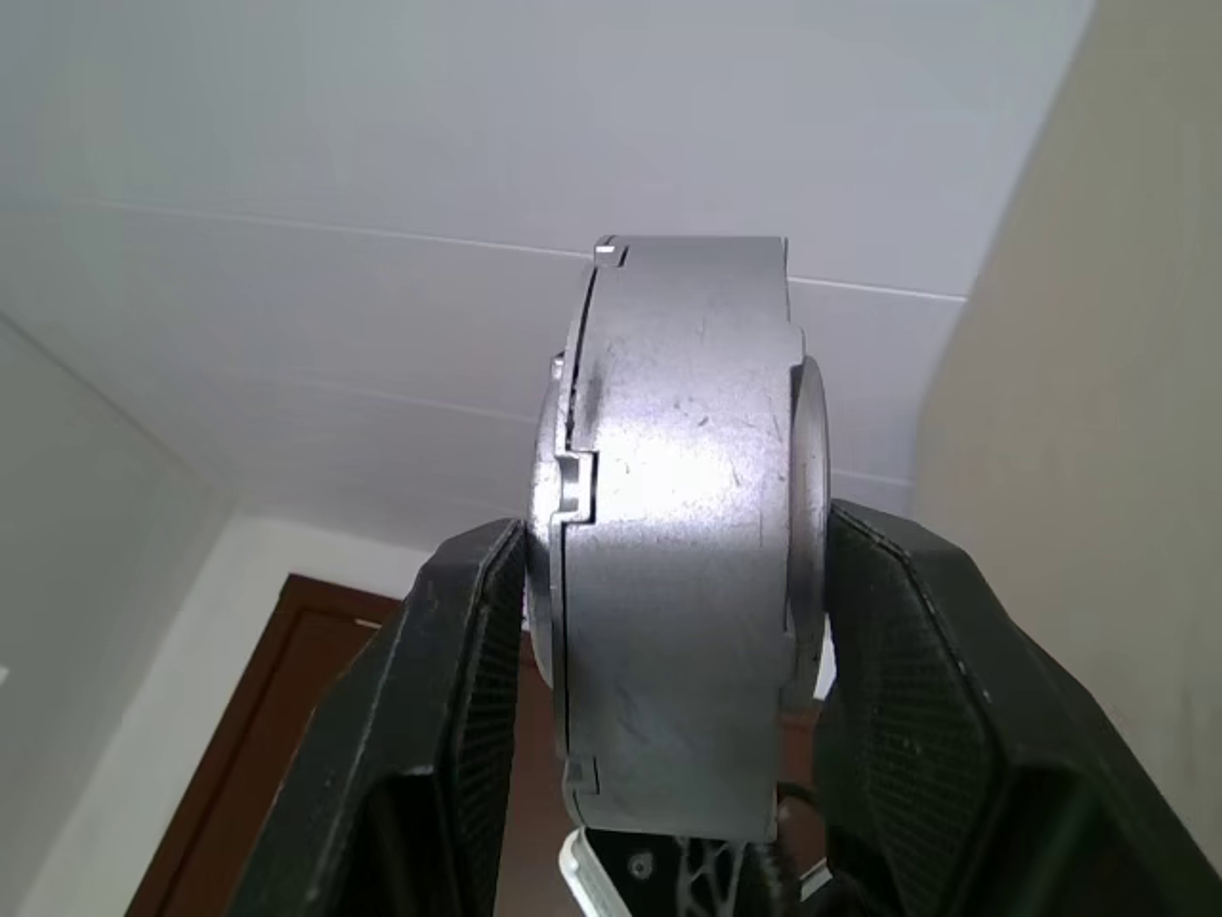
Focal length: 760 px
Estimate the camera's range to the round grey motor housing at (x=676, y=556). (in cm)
9.2cm

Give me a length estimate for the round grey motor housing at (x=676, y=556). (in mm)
86mm

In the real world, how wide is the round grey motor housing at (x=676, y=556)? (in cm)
3.7cm

